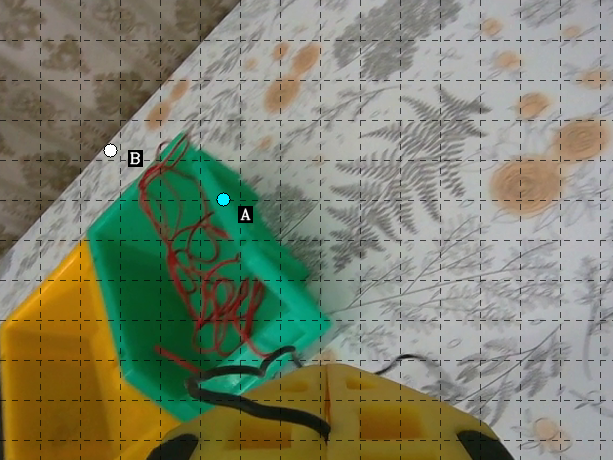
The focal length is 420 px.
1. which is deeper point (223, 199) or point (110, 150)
point (110, 150)
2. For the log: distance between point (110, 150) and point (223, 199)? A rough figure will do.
323 millimetres
